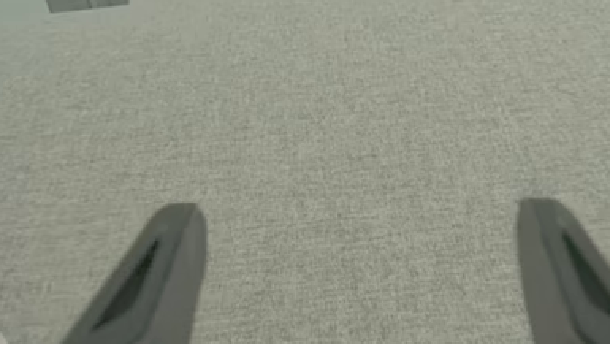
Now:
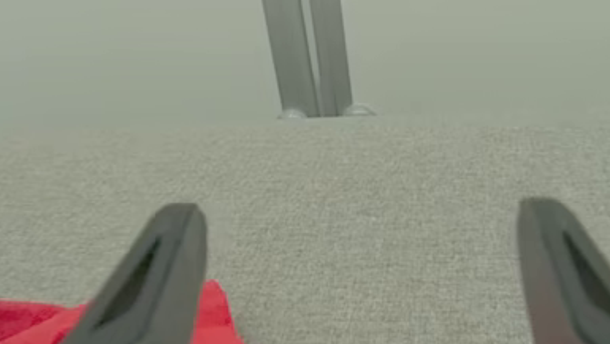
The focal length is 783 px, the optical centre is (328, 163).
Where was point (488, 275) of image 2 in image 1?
[199, 158]
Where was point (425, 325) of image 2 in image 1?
[120, 221]
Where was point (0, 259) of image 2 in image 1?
out of view
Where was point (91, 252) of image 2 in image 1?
out of view
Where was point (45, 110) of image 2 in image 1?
out of view
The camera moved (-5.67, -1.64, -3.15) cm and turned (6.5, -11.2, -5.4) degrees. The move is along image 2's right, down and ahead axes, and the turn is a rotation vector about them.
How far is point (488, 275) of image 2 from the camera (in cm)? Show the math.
Same point in image 1: (199, 158)
Lens distortion: small
Corrected for the turn = (199, 158) rotated by (-6.5, 11.2, 5.4) degrees = (350, 242)
Parallax in x = 350 − 488 = -138 px
Pixels from centre = 350 − 328 = 22 px
Depth = (focal length × move right − pixels from centre × move ahead) ÷ parallax = (783 × (-5.67) − 22 × (-3.15)) ÷ (-138) = (-4439.61 − (-69.3)) ÷ (-138) = -4370.31 ÷ (-138) = 31.7 cm
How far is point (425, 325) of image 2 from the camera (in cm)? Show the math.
Same point in image 1: (120, 221)
Lens distortion: small
Corrected for the turn = (120, 221) rotated by (-6.5, 11.2, 5.4) degrees = (267, 296)
Parallax in x = 267 − 425 = -158 px
Pixels from centre = 267 − 328 = -61 px
Depth = (focal length × move right − pixels from centre × move ahead) ÷ parallax = (783 × (-5.67) − (-61) × (-3.15)) ÷ (-158) = (-4439.61 − 192.15) ÷ (-158) = -4631.76 ÷ (-158) = 29.3 cm
